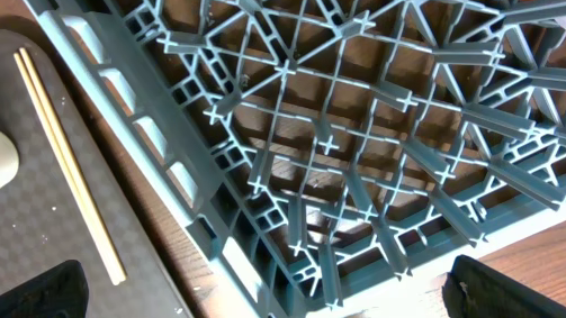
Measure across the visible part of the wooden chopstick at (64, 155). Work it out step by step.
Real size ≈ 24.0 cm
Edge pixels: (19, 52), (120, 281)
Size in the image = √((120 - 19)² + (281 - 52)²) = 250 px
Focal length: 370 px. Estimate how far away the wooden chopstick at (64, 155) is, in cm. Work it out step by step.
Distance from the camera = focal length × real size / size in the image = 370 × 24.0 / 250 = 35.5 cm
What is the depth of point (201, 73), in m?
0.31
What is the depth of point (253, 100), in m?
0.31
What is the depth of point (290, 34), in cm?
29.3
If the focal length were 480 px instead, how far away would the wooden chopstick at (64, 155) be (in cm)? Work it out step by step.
Distance from the camera = focal length × real size / size in the image = 480 × 24.0 / 250 = 46.1 cm
